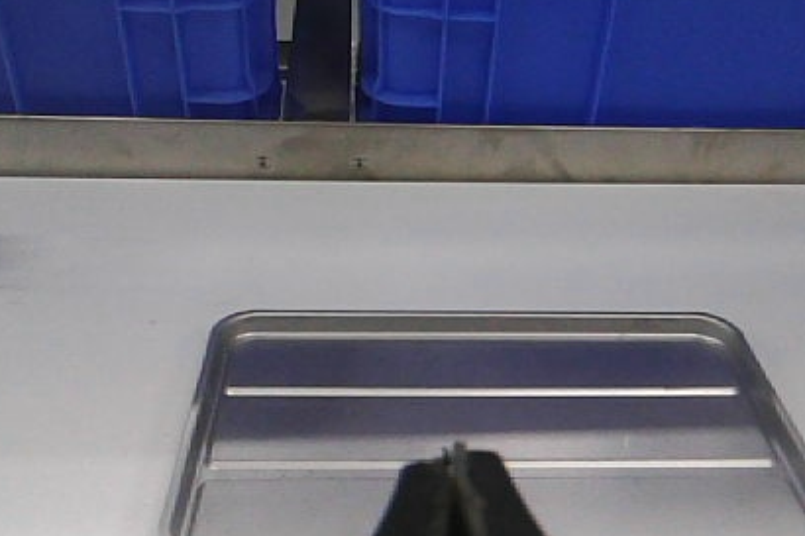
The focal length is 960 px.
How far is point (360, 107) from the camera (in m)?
0.586
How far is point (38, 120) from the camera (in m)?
0.552
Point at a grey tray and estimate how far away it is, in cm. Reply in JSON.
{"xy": [652, 450], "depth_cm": 37.7}
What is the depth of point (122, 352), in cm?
42.3
